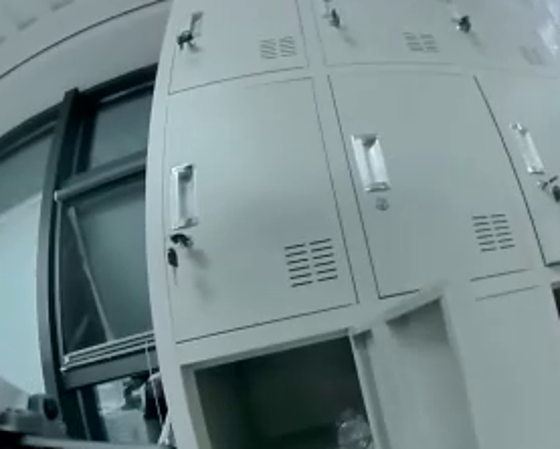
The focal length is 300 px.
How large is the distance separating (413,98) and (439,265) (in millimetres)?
327

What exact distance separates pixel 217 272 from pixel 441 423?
1.172ft

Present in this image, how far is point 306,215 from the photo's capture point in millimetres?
466

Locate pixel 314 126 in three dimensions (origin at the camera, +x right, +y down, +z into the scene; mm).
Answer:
(52, -165, 533)

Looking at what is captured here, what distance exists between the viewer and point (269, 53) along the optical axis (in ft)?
2.057

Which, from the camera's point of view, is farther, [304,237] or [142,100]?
[142,100]

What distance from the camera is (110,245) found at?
1522 mm

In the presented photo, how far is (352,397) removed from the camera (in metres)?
0.696

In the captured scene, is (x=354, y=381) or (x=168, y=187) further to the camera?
(x=354, y=381)

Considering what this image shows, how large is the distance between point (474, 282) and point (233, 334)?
1.173 ft

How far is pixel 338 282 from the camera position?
0.417 m

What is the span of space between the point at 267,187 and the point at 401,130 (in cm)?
24.2

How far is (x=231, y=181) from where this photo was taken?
51.0 centimetres

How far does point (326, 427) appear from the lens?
2.042 ft

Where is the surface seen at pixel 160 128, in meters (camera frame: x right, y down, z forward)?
(-0.214, -0.173, 0.583)

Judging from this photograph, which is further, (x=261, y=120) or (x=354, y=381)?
(x=354, y=381)

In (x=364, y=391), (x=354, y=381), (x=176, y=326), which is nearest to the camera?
(x=364, y=391)

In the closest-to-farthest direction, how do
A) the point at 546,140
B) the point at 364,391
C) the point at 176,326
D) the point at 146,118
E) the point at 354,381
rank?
1. the point at 364,391
2. the point at 176,326
3. the point at 546,140
4. the point at 354,381
5. the point at 146,118

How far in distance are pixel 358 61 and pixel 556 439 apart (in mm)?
768

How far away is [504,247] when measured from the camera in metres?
0.398

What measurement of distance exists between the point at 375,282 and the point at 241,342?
0.202 m

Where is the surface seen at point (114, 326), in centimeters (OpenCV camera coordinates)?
(-78.7, 41.7, 138.6)

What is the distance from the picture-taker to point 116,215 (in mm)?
1565
